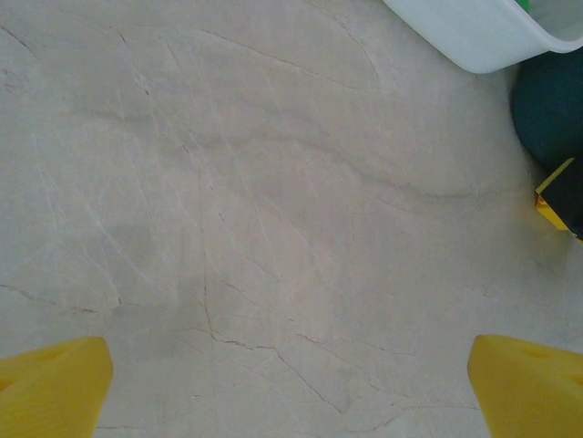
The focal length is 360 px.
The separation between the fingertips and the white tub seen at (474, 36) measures 23.7 cm.
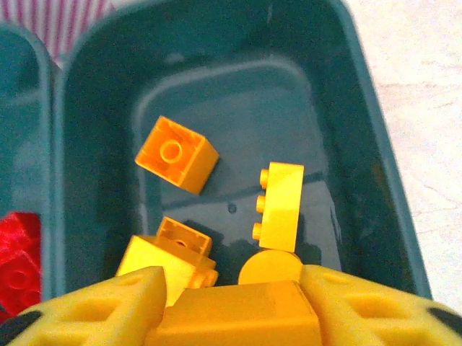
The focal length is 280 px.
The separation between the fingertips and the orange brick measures 2.3 cm.
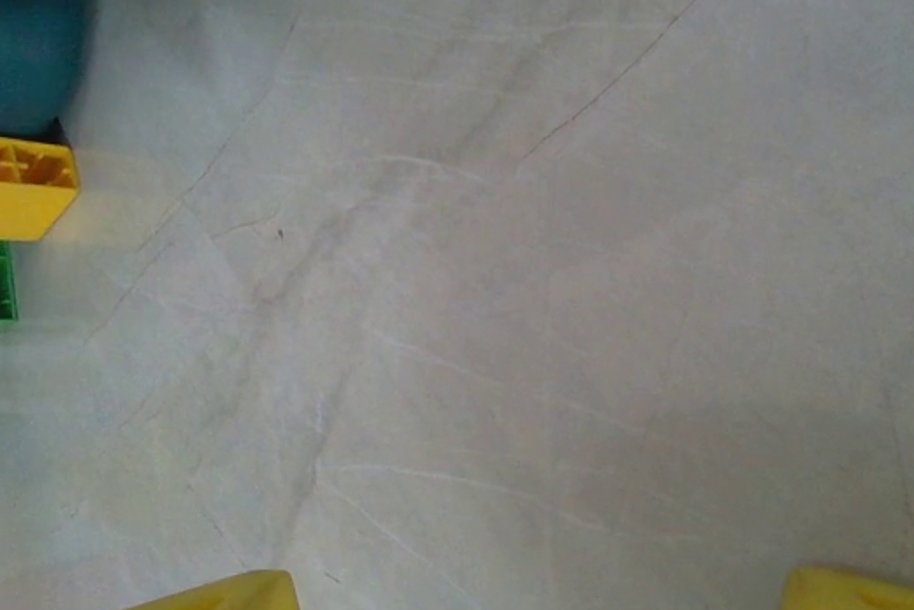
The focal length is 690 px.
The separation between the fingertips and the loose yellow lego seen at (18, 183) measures 20.0 cm.
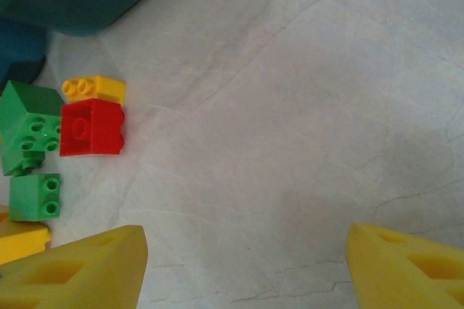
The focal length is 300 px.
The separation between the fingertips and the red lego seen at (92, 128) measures 11.5 cm.
